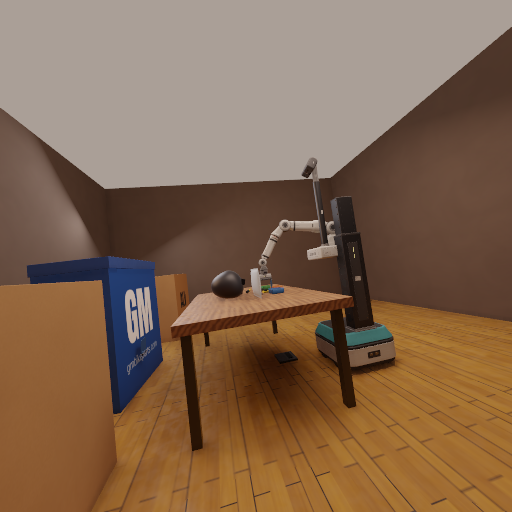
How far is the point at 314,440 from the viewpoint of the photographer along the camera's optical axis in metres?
1.008

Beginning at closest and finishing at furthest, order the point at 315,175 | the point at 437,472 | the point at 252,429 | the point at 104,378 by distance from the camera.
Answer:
the point at 437,472 → the point at 104,378 → the point at 252,429 → the point at 315,175

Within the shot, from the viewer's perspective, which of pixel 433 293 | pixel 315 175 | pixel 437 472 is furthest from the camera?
pixel 433 293

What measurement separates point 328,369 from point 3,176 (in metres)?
3.261

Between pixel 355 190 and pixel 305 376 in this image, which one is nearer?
pixel 305 376

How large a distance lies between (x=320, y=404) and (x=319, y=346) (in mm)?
647

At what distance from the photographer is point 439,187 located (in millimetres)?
2627

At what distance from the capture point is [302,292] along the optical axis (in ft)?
5.363

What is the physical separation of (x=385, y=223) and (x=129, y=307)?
363.4cm

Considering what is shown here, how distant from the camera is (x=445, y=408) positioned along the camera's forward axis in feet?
3.620

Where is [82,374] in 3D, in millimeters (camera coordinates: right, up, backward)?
(-671, -459, -853)

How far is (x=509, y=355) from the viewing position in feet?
4.991

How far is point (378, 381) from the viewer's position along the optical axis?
1.409 meters

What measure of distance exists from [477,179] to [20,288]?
11.373 feet

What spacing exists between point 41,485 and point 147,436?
0.637 meters

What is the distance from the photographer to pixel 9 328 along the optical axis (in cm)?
58.0

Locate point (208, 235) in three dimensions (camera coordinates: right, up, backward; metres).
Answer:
(-0.922, 0.398, -4.278)

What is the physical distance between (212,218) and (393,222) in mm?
3103

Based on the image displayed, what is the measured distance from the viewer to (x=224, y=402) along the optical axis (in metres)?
1.393

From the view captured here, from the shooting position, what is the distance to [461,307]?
2539 millimetres

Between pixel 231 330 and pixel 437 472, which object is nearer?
pixel 437 472

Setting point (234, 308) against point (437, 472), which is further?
point (234, 308)

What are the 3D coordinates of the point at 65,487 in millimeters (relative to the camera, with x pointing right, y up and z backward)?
(-610, -741, -706)
